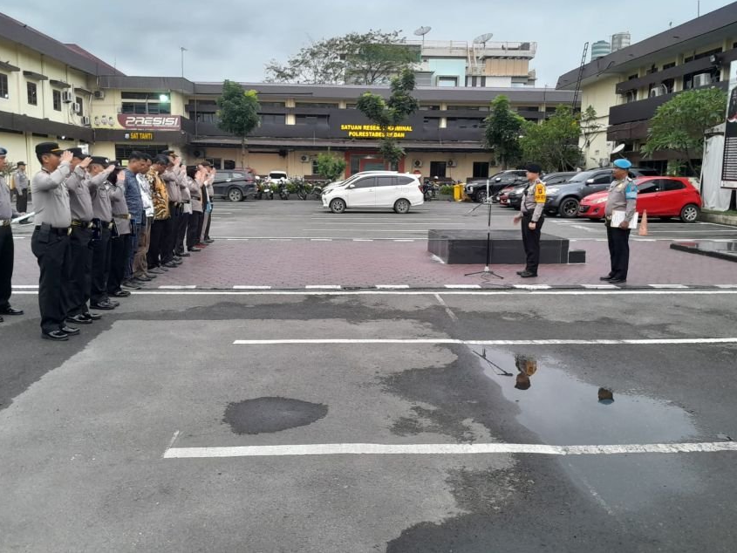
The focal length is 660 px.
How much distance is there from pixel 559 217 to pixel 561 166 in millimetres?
14857

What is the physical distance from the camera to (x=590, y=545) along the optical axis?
10.2 ft

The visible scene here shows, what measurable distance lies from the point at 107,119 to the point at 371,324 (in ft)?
129

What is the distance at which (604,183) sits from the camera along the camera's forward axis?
77.5ft

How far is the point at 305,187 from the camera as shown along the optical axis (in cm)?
3656

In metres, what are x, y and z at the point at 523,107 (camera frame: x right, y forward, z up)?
(11.07, 46.75, 12.03)

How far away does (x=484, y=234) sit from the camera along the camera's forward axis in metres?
12.8

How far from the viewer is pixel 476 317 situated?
7880 mm

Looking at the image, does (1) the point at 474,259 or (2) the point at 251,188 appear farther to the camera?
(2) the point at 251,188

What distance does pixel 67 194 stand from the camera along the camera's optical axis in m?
7.05

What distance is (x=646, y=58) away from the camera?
32.9m

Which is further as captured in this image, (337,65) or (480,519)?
(337,65)

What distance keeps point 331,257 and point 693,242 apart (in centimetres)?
888

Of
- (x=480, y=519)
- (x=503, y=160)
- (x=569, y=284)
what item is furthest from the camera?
(x=503, y=160)

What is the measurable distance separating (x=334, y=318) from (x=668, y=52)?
30065mm

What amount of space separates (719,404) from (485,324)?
115 inches

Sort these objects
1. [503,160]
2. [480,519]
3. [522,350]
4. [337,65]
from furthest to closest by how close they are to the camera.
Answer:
1. [337,65]
2. [503,160]
3. [522,350]
4. [480,519]

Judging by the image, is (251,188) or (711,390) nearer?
(711,390)

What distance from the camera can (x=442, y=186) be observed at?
40468mm

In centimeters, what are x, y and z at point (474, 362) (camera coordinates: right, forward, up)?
(99, 608, -80)

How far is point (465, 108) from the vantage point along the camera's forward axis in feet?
154

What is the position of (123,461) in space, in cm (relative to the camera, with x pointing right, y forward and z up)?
(-148, 397, -112)

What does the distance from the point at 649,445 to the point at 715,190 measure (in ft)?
73.2
